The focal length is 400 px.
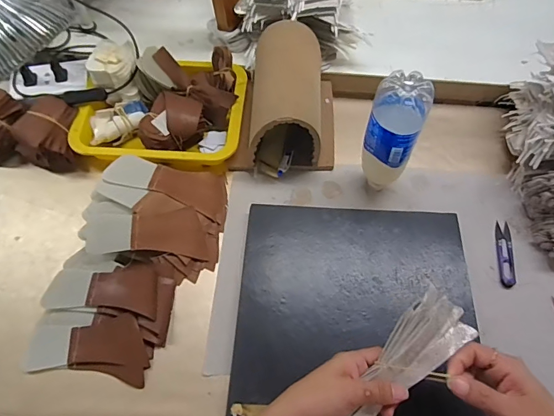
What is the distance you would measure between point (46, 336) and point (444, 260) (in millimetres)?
531

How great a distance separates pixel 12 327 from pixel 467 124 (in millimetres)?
743

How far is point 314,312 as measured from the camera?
20.18 inches

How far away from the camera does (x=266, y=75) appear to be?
59.3 centimetres

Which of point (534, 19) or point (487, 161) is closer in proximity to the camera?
point (487, 161)

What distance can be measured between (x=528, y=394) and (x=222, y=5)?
65.0 centimetres

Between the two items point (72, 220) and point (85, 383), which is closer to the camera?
point (85, 383)

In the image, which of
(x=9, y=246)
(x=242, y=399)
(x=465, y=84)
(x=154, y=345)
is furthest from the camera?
(x=465, y=84)

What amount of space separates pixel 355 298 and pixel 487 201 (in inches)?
10.35

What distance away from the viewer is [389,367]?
0.37 meters

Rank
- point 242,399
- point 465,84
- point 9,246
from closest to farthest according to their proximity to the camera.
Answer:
point 242,399
point 9,246
point 465,84

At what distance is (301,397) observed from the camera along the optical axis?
356mm

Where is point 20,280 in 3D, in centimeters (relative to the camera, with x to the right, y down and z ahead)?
(-35.2, 10.1, 57.0)

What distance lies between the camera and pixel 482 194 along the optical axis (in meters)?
0.60

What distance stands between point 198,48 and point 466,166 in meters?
0.49

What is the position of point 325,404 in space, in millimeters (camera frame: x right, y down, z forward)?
(44, 175, 347)

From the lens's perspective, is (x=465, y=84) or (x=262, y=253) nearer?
(x=262, y=253)

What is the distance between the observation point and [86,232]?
0.56 meters

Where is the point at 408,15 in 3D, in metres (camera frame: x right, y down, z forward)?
(0.251, -0.362, 0.766)

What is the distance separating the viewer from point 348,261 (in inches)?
21.32

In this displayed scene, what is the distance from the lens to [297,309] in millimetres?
517

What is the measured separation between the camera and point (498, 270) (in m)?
0.54

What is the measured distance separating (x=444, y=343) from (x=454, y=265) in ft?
0.56
